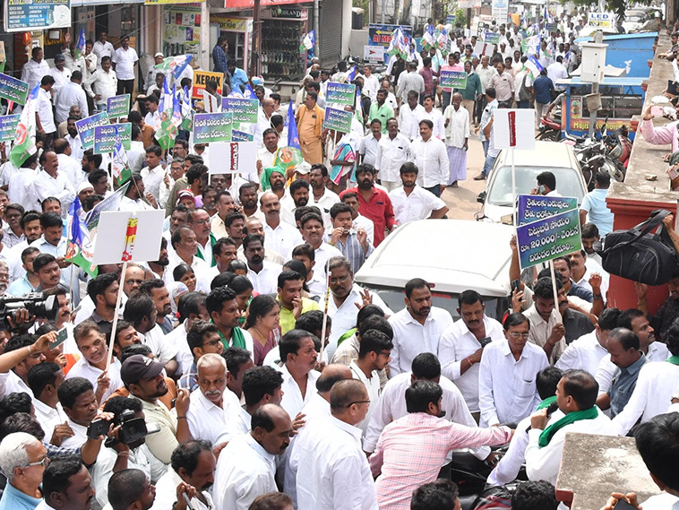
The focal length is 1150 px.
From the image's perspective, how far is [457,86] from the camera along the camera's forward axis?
2074 cm

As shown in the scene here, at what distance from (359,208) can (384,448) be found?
586 centimetres

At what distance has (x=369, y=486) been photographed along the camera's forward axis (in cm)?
532

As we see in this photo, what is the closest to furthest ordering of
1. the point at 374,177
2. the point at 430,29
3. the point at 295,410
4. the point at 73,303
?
the point at 295,410
the point at 73,303
the point at 374,177
the point at 430,29

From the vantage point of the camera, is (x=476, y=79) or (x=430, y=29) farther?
(x=430, y=29)

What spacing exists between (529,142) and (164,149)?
4.77 meters

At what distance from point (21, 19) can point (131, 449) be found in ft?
50.3

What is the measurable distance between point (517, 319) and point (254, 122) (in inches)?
264

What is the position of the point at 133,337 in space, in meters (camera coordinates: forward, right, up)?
(7.02, -1.23, -0.49)

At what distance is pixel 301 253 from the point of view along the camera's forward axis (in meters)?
9.01

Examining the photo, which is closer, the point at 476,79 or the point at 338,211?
the point at 338,211

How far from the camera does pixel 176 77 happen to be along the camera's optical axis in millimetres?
19621

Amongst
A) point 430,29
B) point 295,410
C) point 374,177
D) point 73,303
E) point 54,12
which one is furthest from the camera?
point 430,29

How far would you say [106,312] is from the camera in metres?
7.63

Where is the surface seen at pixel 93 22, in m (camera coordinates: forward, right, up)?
(24.99, -5.31, 5.02)

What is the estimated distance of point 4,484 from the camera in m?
5.33

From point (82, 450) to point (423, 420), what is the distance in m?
1.62

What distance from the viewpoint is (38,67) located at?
19.6 metres

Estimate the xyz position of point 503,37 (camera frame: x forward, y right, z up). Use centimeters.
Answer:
(4504, 652, 864)

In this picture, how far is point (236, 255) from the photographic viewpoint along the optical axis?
32.3 ft

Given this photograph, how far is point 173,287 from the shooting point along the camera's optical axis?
9.04 metres

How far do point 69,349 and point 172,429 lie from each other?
1.50 metres
